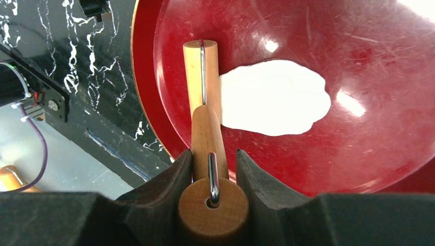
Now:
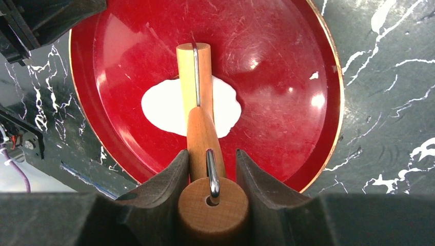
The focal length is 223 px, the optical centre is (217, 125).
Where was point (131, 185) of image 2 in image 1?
[164, 166]
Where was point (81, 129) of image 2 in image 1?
[119, 99]
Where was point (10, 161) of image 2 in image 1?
[26, 117]
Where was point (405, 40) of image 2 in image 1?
out of view
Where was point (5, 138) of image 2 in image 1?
[27, 94]
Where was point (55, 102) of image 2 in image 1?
[93, 63]
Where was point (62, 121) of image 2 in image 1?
[97, 86]
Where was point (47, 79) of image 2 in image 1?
[89, 36]
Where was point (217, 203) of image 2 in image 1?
moved
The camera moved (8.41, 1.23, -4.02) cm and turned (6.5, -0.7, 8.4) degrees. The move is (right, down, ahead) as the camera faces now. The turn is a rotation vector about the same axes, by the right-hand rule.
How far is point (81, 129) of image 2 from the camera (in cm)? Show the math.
Same point in image 1: (119, 99)
Lens distortion: small
With the camera's turn undone = (119, 99) rotated by (-6.5, 0.7, -8.4) degrees = (122, 139)
Disparity in x = 122 - 81 = 41 px
Pixels from centre = 122 - 217 = -95 px
Depth = (focal length × move right - pixels from centre × move ahead) / disparity = (223 × 8.41 - (-95) × (-4.02)) / 41 = (1875.43 - 381.9) / 41 = 1493.53 / 41 = 36.4 cm
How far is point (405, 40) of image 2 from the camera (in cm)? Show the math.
Same point in image 1: out of view, so can't triangulate
Depth ≈ 16.7 cm
